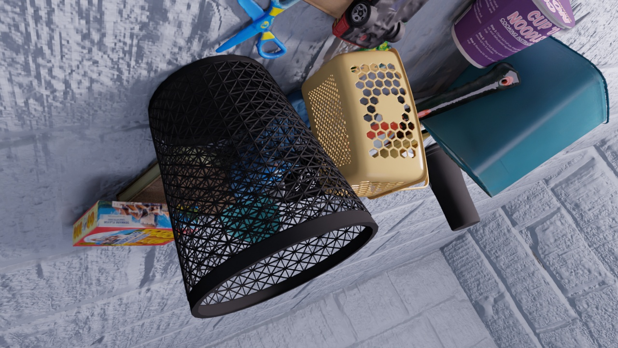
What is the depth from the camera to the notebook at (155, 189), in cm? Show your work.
Opposite edges: (121, 191), (204, 211)
Physical size parallel to the image plane: about 14.1 cm
Size in pixels = sqrt((204 - 121)^2 + (211 - 191)^2) = 85 px
Focal length: about 440 px
Depth = focal length * physical size / size in pixels = 440 * 14.1 / 85 = 73.0 cm
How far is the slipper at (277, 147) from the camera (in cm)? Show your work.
Opposite edges: (296, 91), (296, 202)
Physical size parallel to the image plane: about 16.8 cm
Size in pixels = 202 - 91 = 111 px
Depth = focal length * physical size / size in pixels = 440 * 16.8 / 111 = 66.6 cm
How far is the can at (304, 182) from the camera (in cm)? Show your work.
Opposite edges: (274, 191), (342, 182)
Physical size parallel to the image plane: about 12.7 cm
Size in pixels = sqrt((342 - 274)^2 + (191 - 182)^2) = 69 px
Depth = focal length * physical size / size in pixels = 440 * 12.7 / 69 = 81.0 cm
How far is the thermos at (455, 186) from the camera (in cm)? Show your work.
Opposite edges: (432, 144), (465, 228)
Physical size parallel to the image plane: about 22.9 cm
Size in pixels = sqrt((465 - 432)^2 + (228 - 144)^2) = 90 px
Depth = focal length * physical size / size in pixels = 440 * 22.9 / 90 = 112.0 cm
